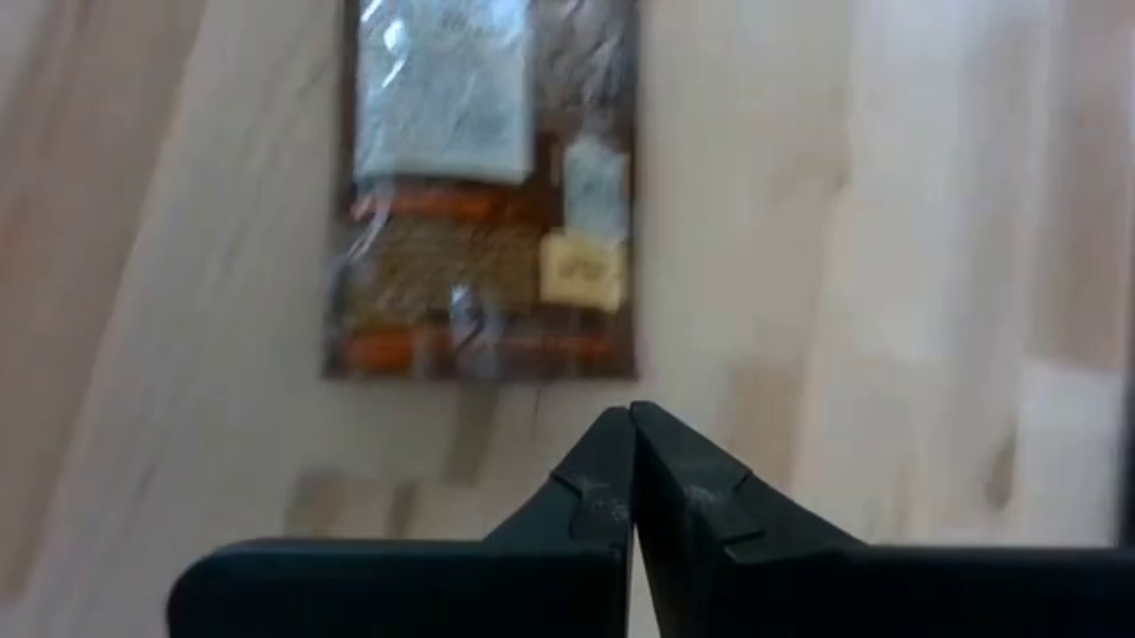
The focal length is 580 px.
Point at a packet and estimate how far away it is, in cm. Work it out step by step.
Pixel: (483, 233)
Opposite edges: (345, 188), (634, 190)
Size in pixels = sqrt((634 - 345)^2 + (190 - 188)^2) = 289 px
Actual size ≈ 7.4 cm
Distance from the camera = focal length * actual size / size in pixels = 580 * 7.4 / 289 = 14.9 cm
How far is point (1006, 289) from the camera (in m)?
0.200
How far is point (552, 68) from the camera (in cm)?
15.3
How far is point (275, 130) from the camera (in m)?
0.132
